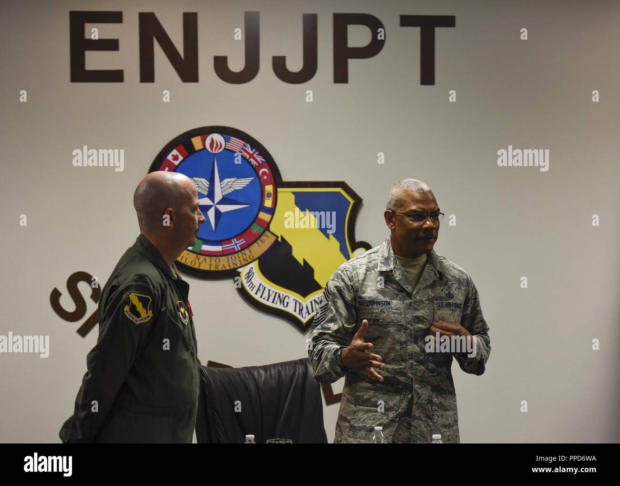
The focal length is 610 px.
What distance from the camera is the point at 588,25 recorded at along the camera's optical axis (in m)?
3.77

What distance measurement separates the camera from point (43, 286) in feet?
11.8

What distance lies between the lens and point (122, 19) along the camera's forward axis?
3.59 meters

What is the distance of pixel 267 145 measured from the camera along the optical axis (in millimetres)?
3645

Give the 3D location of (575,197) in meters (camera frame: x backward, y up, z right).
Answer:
(-3.78, 0.28, 1.65)

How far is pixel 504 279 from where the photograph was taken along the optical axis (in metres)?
3.74

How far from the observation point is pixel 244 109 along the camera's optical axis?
11.9ft

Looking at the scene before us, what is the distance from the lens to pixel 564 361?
3.75 metres

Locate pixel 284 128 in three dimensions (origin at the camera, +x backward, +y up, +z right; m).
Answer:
(-3.65, 0.69, -0.16)

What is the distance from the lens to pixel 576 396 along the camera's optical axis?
3746mm

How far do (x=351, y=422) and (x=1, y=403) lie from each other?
2359 mm

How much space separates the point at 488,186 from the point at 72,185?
250 cm

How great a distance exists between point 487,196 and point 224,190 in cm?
160

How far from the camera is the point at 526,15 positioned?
3.75 m

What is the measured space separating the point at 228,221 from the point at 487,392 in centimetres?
187

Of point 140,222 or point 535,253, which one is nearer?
point 140,222

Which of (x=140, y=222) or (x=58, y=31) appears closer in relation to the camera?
(x=140, y=222)

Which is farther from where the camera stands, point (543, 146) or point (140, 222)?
point (543, 146)

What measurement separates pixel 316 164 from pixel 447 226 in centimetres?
88

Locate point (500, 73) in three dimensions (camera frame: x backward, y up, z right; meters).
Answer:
(-3.74, 1.04, 1.16)

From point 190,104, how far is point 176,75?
19 cm
